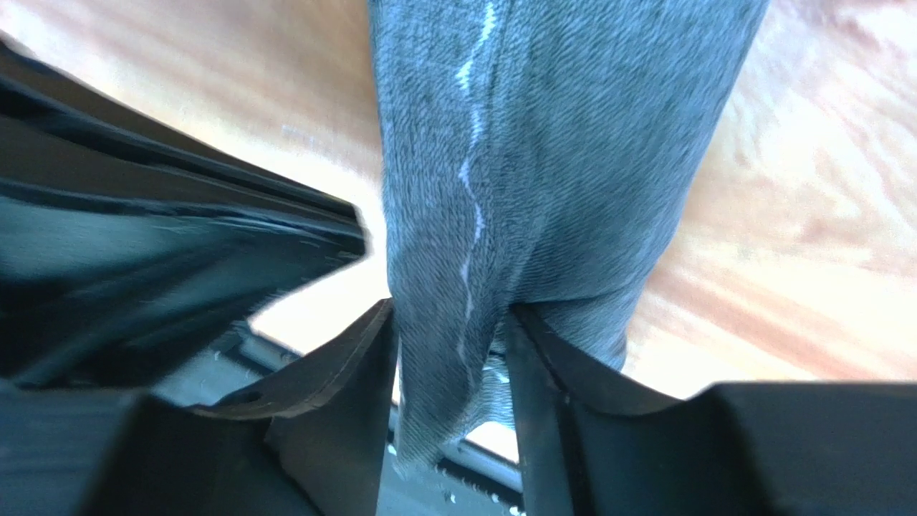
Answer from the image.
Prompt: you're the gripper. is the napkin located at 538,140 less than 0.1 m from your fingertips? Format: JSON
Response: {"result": true}

